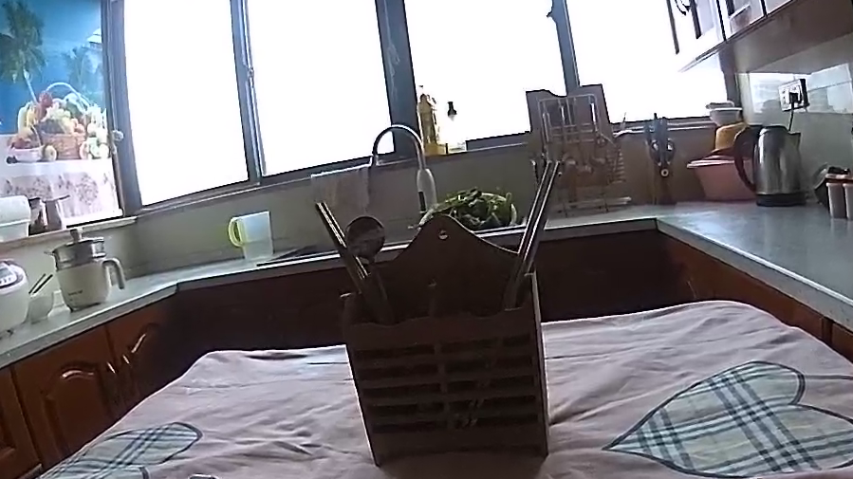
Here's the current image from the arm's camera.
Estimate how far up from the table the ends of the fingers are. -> The tips are 5.6 inches up.
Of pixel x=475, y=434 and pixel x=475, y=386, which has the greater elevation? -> Pixel x=475, y=386 is higher.
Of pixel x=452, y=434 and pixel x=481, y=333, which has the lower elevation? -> It's pixel x=452, y=434.
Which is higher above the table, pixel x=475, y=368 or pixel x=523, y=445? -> It's pixel x=475, y=368.
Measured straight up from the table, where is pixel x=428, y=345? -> Its height is 3.6 inches.
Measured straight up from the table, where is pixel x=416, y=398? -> Its height is 1.9 inches.
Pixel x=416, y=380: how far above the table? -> It's 2.5 inches up.
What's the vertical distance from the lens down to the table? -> The camera is at 8.2 inches.
